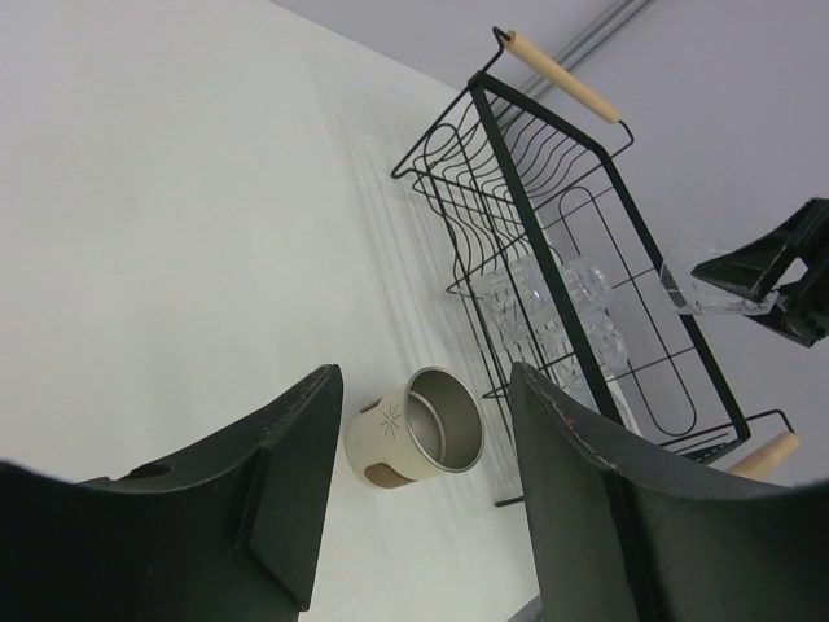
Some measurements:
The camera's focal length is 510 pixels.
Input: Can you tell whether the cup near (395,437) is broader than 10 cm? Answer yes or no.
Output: no
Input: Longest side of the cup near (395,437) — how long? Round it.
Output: roughly 11 cm
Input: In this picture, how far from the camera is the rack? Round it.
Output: roughly 46 cm
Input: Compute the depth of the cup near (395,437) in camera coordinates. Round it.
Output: roughly 34 cm
